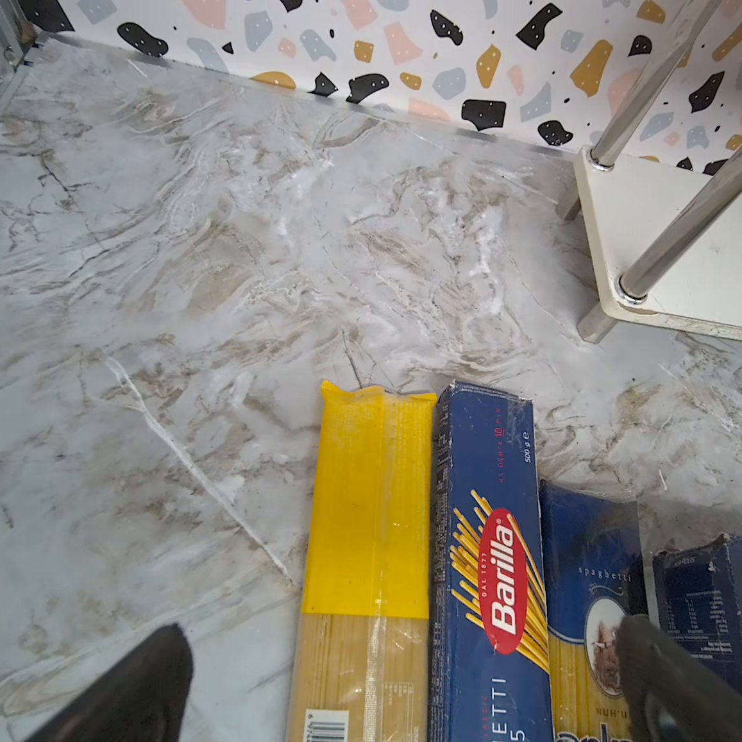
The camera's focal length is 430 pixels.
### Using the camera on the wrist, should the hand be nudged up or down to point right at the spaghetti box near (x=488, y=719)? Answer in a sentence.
In image space, the end effector points at the spaghetti box near (x=488, y=719) after moving down.

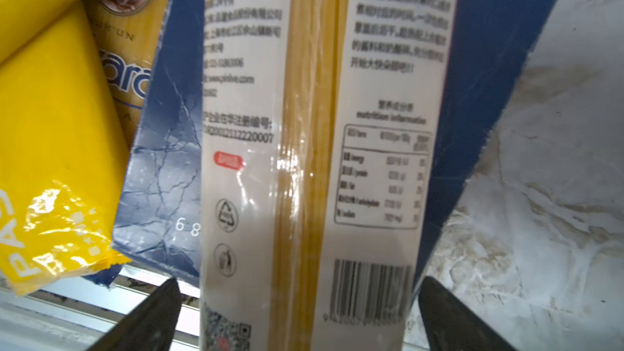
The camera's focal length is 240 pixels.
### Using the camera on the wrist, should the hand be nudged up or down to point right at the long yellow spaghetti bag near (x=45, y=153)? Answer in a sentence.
In image space, the end effector points at the long yellow spaghetti bag near (x=45, y=153) after moving up.

